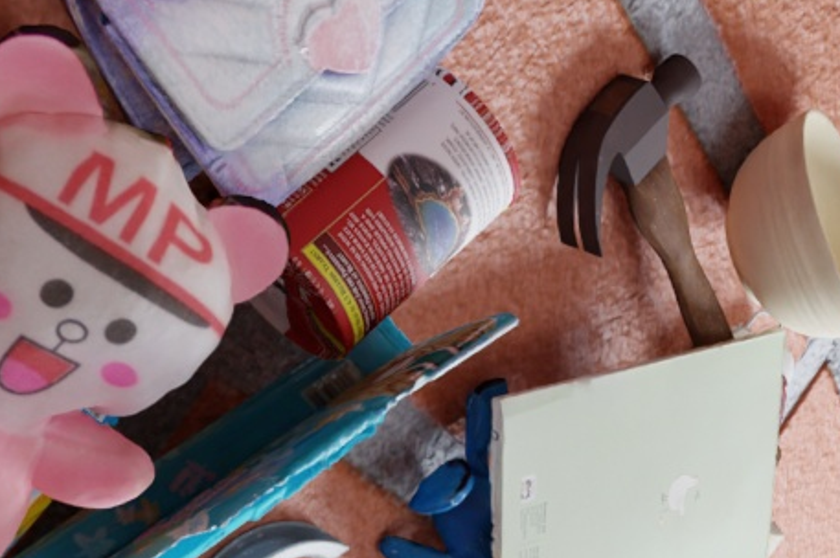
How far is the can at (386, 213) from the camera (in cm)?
76.1
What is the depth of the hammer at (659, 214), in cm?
104.3
